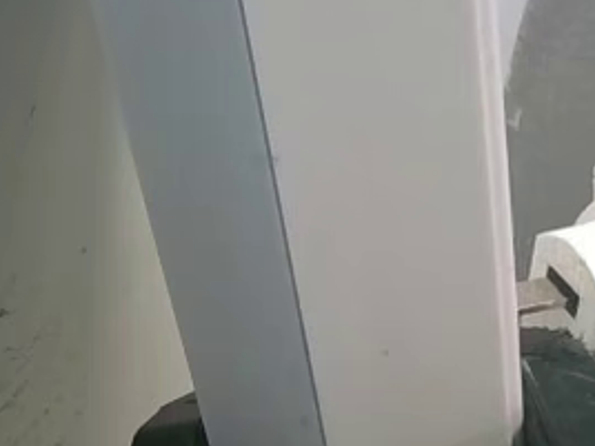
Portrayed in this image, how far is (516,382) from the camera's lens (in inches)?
2.75

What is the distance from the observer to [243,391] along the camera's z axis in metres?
0.070

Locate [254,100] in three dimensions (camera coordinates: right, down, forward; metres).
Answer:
(-0.003, -0.009, 0.064)

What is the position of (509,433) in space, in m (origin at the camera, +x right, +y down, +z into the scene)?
(0.017, 0.017, 0.071)

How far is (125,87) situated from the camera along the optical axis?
0.067m

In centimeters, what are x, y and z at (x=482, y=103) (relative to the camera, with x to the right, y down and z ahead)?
(1.3, -0.9, 6.5)

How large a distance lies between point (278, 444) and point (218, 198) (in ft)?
0.068

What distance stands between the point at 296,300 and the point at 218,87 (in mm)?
17

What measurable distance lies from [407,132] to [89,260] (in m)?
0.120

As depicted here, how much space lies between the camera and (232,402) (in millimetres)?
71

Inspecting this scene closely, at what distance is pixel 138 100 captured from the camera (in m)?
0.067

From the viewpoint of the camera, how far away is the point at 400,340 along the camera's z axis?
0.067 m

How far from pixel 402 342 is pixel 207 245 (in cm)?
1.7

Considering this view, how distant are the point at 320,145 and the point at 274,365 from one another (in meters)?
0.017

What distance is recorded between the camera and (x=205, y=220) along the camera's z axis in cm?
6.7

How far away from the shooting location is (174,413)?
8.2 centimetres

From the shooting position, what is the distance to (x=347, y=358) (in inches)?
2.66

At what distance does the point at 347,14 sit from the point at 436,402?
3.0 cm
